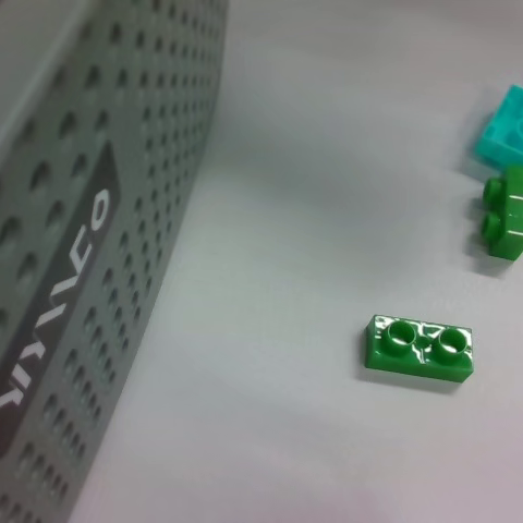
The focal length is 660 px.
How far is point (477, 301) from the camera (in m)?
0.232
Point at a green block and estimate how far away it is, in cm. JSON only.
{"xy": [404, 345], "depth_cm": 21.2}
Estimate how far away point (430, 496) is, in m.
0.201
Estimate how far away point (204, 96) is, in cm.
21.7
